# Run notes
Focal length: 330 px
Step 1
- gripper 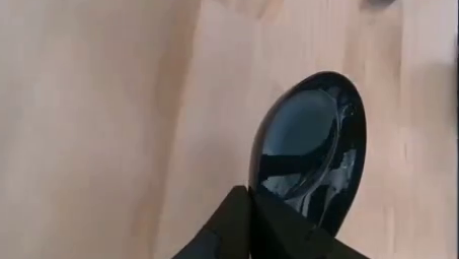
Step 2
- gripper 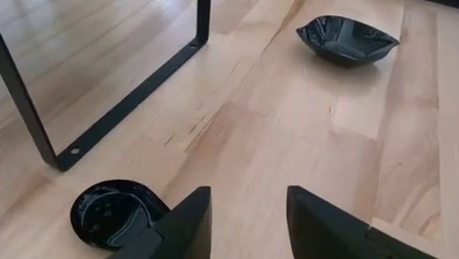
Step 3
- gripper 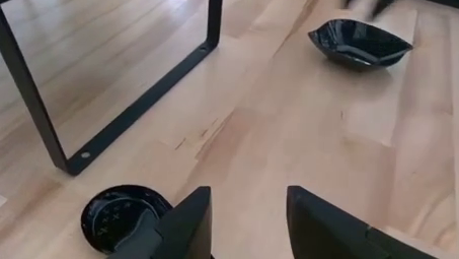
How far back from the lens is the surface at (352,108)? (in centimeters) 31cm.
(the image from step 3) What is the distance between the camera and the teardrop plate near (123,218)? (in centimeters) 20cm.
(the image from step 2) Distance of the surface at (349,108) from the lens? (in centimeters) 32cm.
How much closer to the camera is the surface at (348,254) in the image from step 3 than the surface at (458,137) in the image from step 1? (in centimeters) 17cm.
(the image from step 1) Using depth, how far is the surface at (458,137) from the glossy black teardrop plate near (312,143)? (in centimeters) 17cm.
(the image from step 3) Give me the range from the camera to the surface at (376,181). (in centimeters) 25cm.
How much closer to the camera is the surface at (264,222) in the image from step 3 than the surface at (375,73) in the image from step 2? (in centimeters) 14cm.
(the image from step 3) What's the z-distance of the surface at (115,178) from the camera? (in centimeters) 23cm.
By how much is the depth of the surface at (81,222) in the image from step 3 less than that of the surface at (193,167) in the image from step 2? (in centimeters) 5cm.
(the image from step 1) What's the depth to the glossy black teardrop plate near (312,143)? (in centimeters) 12cm.
